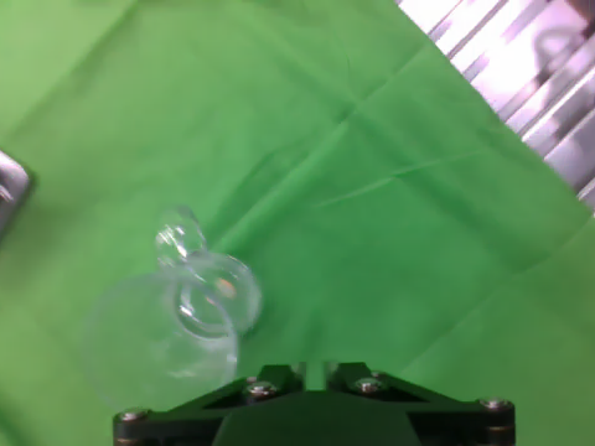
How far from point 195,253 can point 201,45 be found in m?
0.162

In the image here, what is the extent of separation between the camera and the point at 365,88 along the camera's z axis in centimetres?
42.4

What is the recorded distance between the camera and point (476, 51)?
41.5cm

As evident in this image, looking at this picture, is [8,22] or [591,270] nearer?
[591,270]

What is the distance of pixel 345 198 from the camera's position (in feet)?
1.428

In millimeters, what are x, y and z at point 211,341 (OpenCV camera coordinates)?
(-69, 96, 458)

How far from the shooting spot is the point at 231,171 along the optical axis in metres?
0.443

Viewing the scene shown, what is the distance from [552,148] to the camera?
41.7 cm

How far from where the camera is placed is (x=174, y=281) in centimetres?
45.7

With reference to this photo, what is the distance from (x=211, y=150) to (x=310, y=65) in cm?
10.2

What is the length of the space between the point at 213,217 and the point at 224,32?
142 millimetres

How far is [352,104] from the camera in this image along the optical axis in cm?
42.6

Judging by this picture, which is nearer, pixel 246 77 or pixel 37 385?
pixel 246 77

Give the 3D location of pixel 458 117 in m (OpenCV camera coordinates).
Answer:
(0.121, -0.080, 0.418)

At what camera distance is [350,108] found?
1.401 ft

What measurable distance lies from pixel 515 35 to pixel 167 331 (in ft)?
1.163

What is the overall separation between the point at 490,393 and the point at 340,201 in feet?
0.632

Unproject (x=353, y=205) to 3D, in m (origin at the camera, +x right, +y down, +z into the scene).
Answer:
(0.044, -0.014, 0.435)

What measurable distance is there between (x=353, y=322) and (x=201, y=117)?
0.202m

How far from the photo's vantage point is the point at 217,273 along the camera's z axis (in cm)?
45.2

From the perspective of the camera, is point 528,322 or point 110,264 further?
point 110,264
